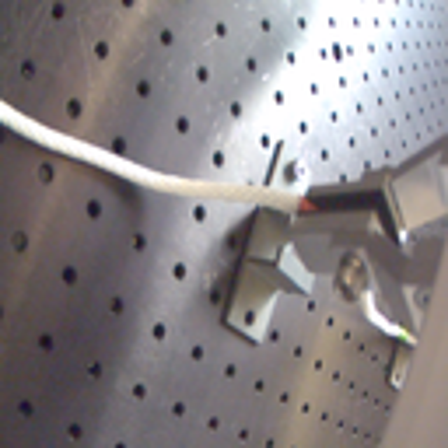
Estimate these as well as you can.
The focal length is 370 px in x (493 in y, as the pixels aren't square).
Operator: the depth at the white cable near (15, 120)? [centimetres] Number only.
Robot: 13
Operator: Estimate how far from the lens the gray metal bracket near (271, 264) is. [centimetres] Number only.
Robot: 18
